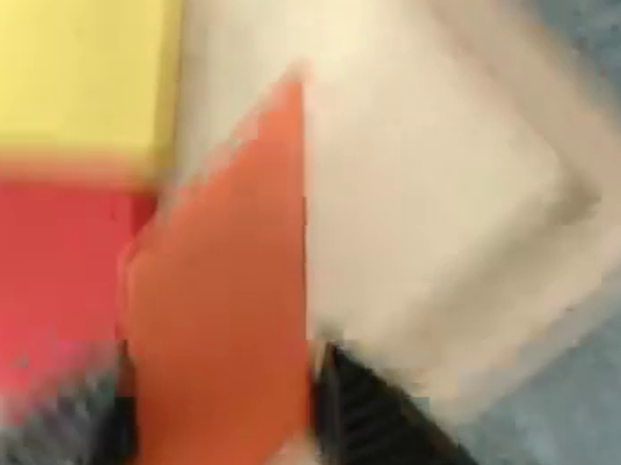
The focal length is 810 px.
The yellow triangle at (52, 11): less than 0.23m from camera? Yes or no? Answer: Yes.
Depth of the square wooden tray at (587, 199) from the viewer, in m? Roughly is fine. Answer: 0.13
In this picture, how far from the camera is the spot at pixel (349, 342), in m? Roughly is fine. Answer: 0.15
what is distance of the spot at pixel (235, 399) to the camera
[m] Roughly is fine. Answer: 0.12
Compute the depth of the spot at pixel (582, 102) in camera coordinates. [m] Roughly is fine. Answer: 0.13
